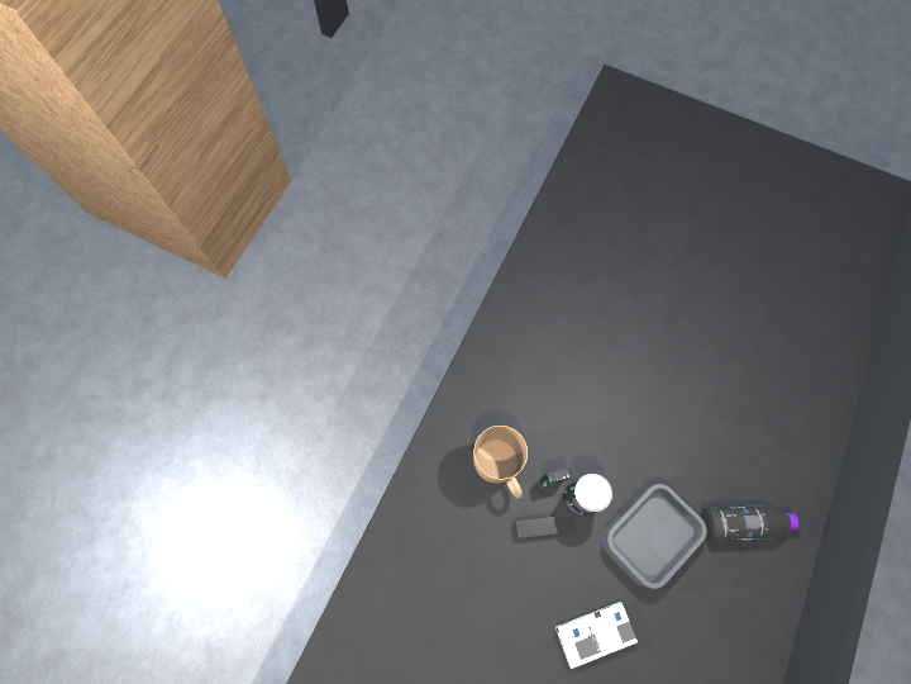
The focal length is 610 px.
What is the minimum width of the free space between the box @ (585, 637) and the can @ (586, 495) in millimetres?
161
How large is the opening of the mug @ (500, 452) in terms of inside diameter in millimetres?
94
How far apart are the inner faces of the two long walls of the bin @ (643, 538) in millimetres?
114
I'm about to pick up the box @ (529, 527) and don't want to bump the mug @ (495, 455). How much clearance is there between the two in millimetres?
45
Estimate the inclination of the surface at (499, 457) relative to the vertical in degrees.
90
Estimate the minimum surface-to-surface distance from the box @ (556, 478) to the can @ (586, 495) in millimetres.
11
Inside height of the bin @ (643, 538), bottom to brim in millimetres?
40
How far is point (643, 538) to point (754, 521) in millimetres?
201
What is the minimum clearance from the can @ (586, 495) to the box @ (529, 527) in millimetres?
29
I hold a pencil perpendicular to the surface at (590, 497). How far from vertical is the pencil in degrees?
0
